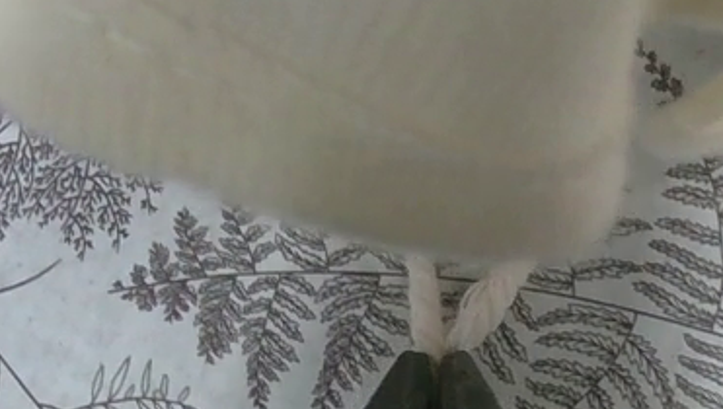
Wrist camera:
Compared with point (213, 242), is point (607, 357) closer to the camera?
Yes.
Work out how far point (22, 297) is from point (213, 242).
Around 4.2 centimeters.
How far is point (562, 316) to point (447, 355)?
Around 2.2 centimeters.
